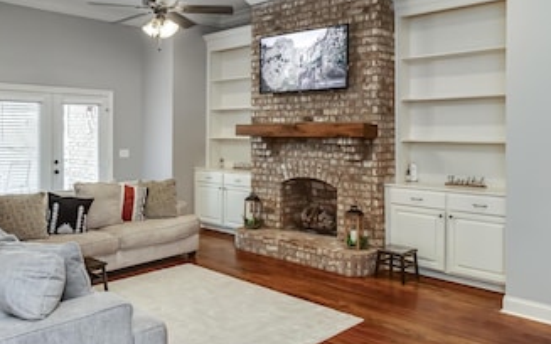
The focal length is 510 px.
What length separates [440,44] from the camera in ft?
18.9

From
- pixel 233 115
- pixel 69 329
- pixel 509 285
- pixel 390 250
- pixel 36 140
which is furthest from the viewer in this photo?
pixel 233 115

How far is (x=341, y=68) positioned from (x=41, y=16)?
4012 mm

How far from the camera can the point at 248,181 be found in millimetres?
7119

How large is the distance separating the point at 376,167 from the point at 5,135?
4598mm

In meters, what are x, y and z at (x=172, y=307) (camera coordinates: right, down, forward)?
(-0.88, 1.14, 4.16)

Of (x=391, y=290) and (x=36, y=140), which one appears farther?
(x=36, y=140)

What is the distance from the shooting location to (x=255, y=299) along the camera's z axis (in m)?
4.47

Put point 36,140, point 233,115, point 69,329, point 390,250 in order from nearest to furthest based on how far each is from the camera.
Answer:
point 69,329 < point 390,250 < point 36,140 < point 233,115

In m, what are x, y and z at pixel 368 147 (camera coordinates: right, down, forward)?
(0.97, -0.26, 5.70)

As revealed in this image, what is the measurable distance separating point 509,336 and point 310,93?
325 cm

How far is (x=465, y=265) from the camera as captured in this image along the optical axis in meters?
5.17

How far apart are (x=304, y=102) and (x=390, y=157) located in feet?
3.89

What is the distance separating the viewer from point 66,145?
6789 mm

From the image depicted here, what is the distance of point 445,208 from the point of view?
5.28 m

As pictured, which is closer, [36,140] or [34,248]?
[34,248]

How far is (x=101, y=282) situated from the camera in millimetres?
4556

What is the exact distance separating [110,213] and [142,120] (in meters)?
2.80

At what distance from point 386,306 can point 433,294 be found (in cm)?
65

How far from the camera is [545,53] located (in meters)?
4.29

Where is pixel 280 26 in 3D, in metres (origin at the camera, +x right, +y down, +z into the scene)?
(0.03, -1.78, 6.28)

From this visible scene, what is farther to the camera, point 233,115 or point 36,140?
point 233,115

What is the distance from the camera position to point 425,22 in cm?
584
